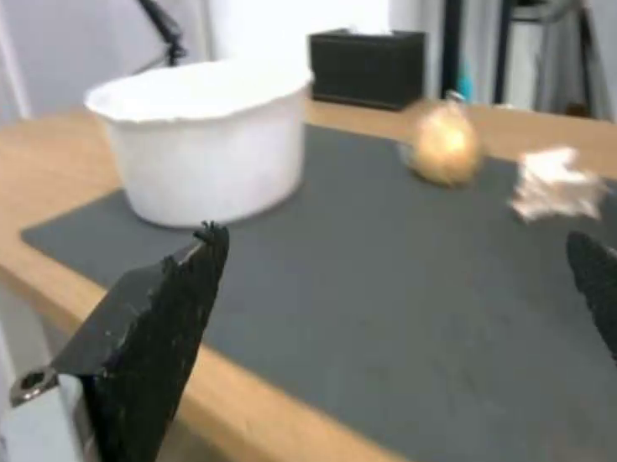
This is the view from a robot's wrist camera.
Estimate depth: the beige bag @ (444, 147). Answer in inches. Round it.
18 inches
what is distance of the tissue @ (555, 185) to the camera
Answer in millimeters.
414 millimeters
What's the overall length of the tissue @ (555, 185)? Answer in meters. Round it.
0.09 meters
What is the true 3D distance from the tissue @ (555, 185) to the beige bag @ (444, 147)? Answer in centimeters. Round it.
12 centimeters
